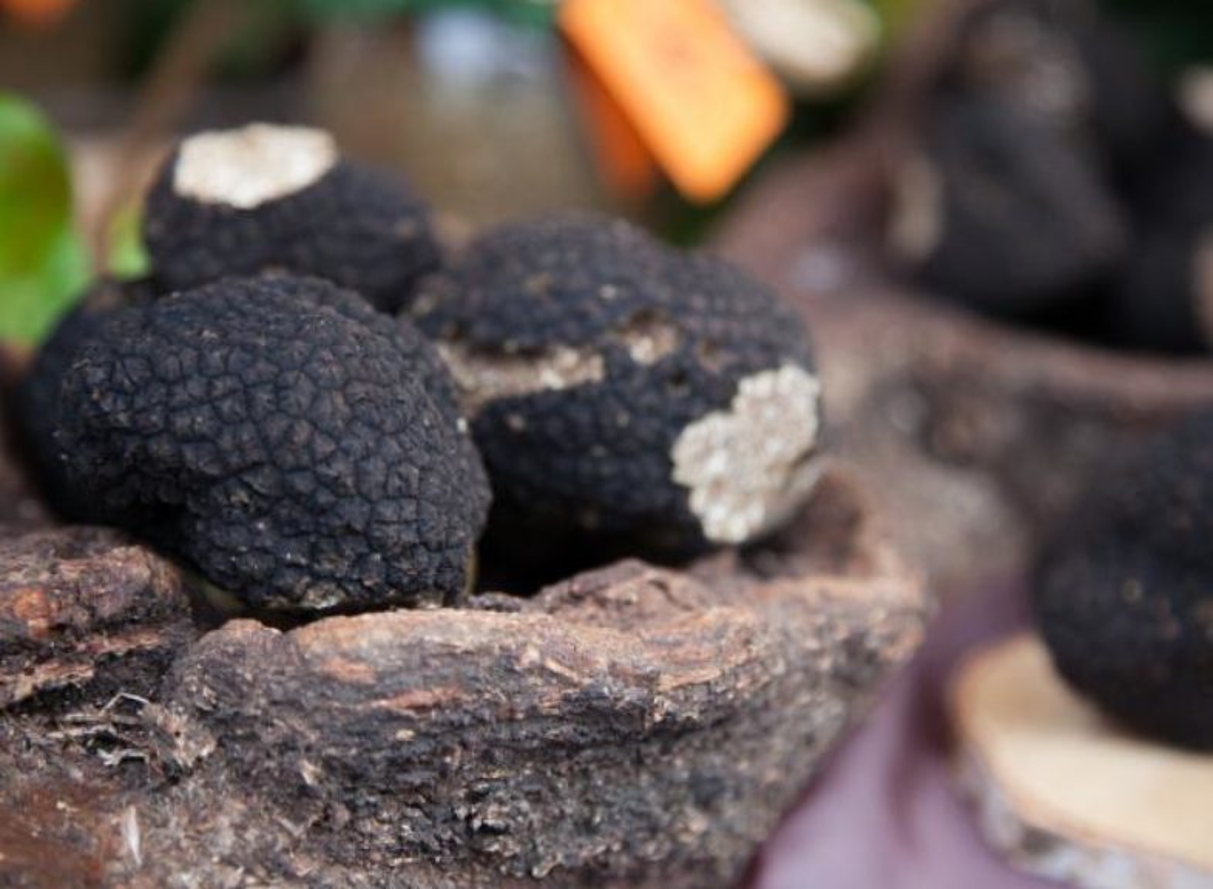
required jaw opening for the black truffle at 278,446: 5.2 centimeters
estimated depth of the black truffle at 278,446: 28.0 centimeters
